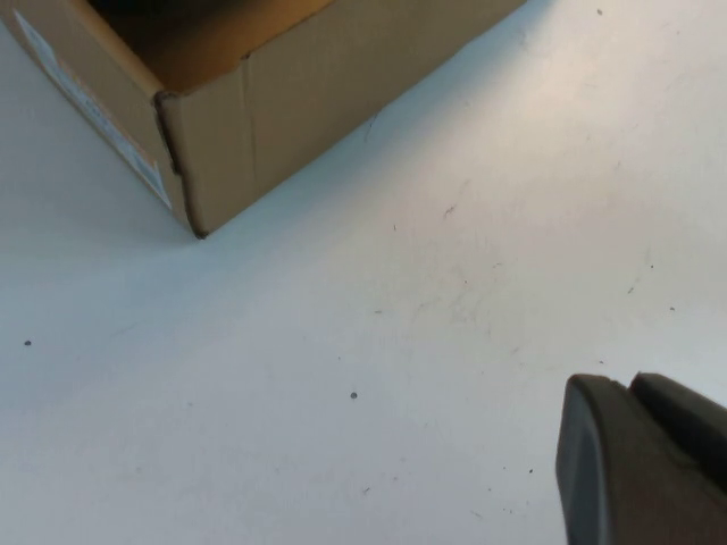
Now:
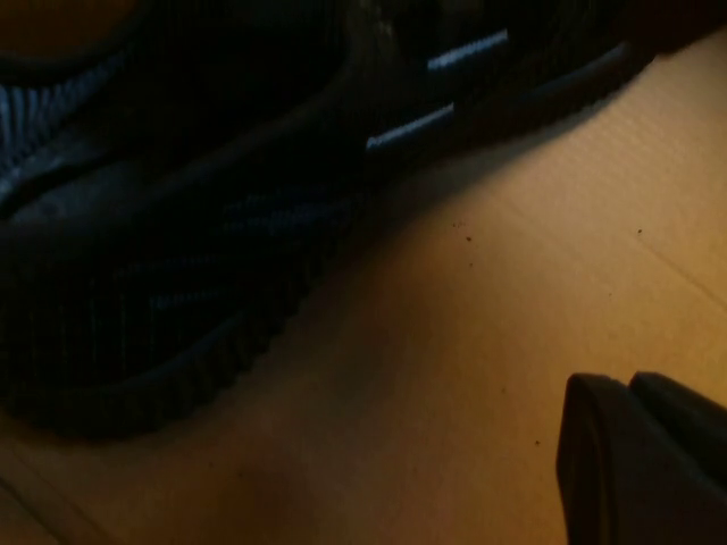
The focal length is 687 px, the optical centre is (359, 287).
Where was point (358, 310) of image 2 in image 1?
[215, 43]
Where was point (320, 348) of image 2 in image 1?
[193, 57]
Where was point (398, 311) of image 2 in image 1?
[235, 46]
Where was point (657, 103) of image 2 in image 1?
out of view
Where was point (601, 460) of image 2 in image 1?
on the gripper
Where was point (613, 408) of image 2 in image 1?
on the gripper
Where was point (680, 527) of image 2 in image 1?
on the gripper
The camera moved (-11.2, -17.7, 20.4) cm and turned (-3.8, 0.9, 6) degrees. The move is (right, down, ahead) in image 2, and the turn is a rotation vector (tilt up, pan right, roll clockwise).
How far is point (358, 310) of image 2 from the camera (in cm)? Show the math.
In image 1: (215, 43)
Lens distortion: small
With the camera's turn undone = (215, 43) rotated by (3.8, -0.9, -6) degrees = (172, 7)
Parallax in y = 7 - 310 = -303 px
Pixels from centre = 7 - 287 = -280 px
Depth = (focal length × move down - pixels from centre × move ahead) / parallax = (687 × (-17.7) - (-280) × 20.4) / (-303) = (-12159.9 - (-5712)) / (-303) = -6447.9 / (-303) = 21.3 cm
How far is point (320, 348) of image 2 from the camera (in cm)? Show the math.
In image 1: (193, 57)
Lens distortion: small
With the camera's turn undone = (193, 57) rotated by (3.8, -0.9, -6) degrees = (151, 24)
Parallax in y = 24 - 348 = -324 px
Pixels from centre = 24 - 287 = -263 px
Depth = (focal length × move down - pixels from centre × move ahead) / parallax = (687 × (-17.7) - (-263) × 20.4) / (-324) = (-12159.9 - (-5365.2)) / (-324) = -6794.7 / (-324) = 21.0 cm
